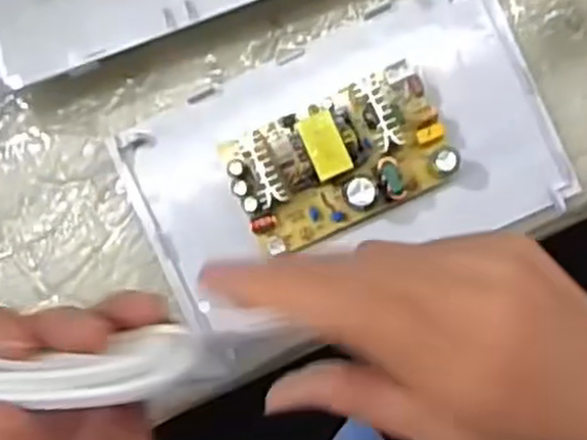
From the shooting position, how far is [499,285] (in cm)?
24.3

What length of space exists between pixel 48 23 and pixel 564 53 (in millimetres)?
237

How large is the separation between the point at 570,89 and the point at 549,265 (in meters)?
0.148

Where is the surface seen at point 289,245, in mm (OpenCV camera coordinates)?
(-2, 13, 373)

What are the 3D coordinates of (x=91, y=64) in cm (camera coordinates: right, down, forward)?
(-9.1, -7.0, 36.0)

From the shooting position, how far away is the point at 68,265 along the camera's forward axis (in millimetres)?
399

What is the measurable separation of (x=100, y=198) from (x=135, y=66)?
0.221ft

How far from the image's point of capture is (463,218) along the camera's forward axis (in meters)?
0.380

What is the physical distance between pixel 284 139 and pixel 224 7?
6.4 centimetres

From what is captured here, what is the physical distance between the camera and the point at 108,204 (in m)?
0.395

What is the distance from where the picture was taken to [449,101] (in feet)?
1.252

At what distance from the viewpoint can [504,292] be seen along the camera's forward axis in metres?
0.242

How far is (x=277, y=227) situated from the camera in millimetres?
371

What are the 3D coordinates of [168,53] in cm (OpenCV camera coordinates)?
(-6.1, -8.1, 39.2)

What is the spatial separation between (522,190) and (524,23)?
0.078 metres

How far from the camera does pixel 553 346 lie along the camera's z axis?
0.243 meters

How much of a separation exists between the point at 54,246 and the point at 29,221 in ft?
0.059

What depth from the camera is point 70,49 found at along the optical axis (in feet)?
1.158
